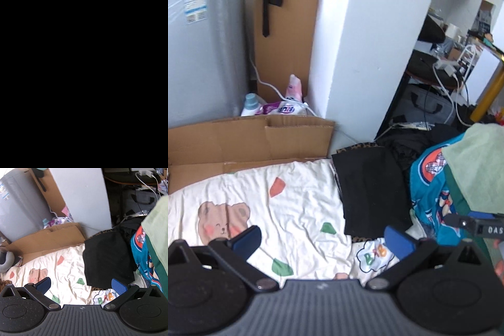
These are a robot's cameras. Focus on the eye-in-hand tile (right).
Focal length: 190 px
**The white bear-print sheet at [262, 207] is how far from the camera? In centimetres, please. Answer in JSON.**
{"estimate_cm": 61.3}

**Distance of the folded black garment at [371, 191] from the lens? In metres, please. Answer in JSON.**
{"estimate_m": 0.618}

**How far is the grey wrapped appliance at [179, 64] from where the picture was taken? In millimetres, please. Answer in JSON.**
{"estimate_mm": 373}

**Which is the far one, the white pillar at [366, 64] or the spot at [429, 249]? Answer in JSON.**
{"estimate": "white pillar at [366, 64]"}

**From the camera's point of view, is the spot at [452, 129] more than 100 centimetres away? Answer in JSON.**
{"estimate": false}

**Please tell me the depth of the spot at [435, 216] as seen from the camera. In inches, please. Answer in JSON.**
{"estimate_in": 24.3}

